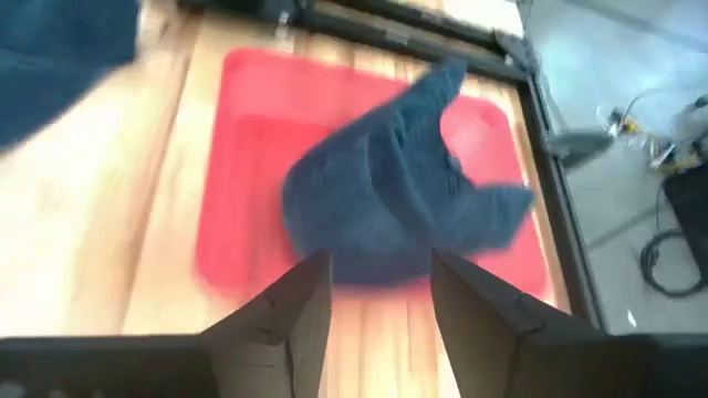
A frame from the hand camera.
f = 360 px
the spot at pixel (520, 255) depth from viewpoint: 30 centimeters
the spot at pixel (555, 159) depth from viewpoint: 41 centimeters
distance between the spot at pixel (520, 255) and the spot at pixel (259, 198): 22 centimeters
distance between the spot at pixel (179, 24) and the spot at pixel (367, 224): 28 centimeters
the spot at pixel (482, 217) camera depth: 25 centimeters
